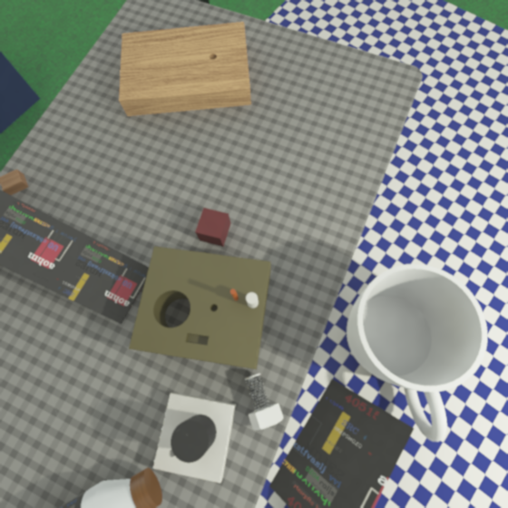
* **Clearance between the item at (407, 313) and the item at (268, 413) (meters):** 0.082
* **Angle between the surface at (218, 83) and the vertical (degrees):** 90
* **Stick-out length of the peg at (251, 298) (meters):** 0.022
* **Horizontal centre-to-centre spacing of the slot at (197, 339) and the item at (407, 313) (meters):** 0.182
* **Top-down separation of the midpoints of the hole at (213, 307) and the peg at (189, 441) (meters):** 0.107
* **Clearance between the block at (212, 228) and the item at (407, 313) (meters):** 0.144
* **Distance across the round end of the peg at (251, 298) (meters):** 0.010
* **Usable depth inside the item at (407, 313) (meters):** 0.076
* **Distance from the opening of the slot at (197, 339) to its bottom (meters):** 0.007
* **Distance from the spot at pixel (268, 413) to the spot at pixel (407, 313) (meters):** 0.166
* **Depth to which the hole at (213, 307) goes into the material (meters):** 0.011
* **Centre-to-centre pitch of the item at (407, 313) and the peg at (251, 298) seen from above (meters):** 0.135
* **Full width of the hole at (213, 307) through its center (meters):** 0.007
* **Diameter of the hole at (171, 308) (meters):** 0.034
